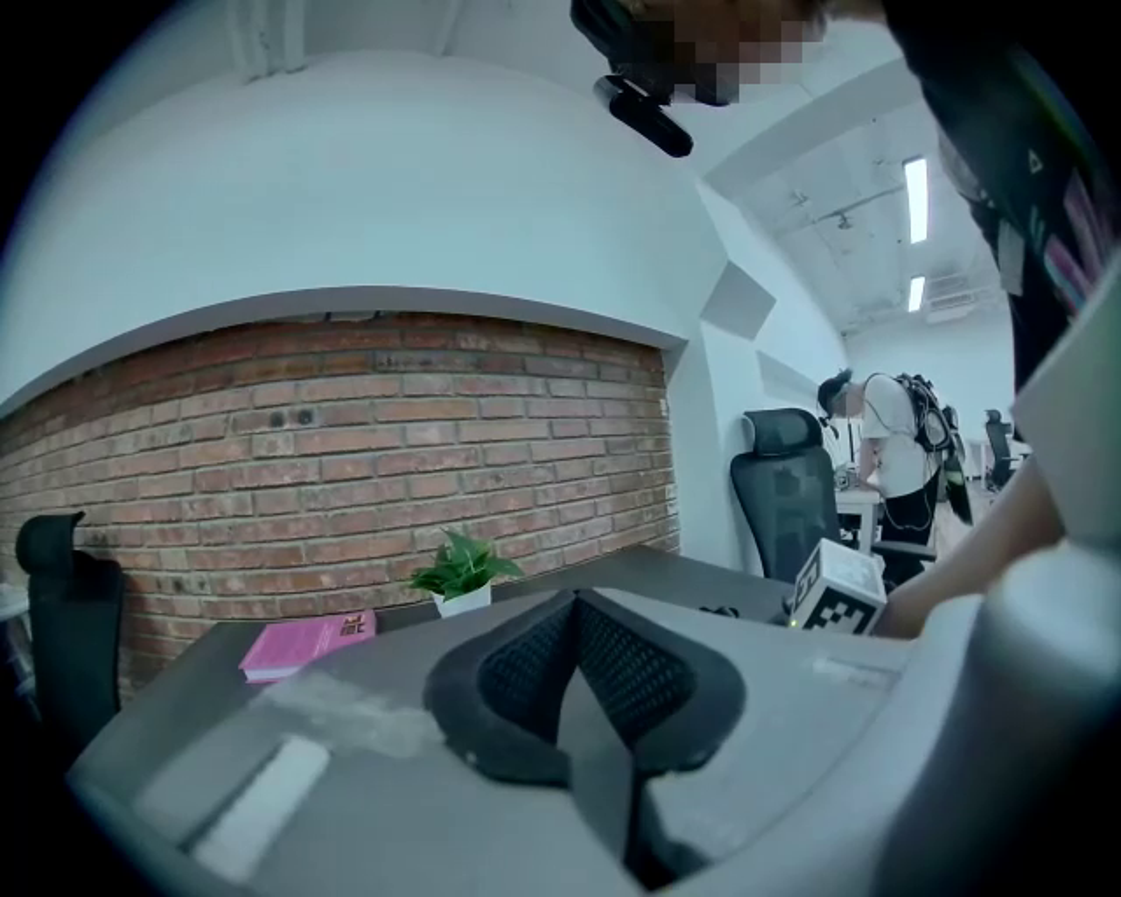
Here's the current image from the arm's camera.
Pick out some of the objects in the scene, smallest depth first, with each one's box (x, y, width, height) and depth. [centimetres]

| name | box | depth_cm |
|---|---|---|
| potted green plant | [412, 531, 112, 86] | 39.0 |
| black office chair | [730, 408, 205, 175] | 70.6 |

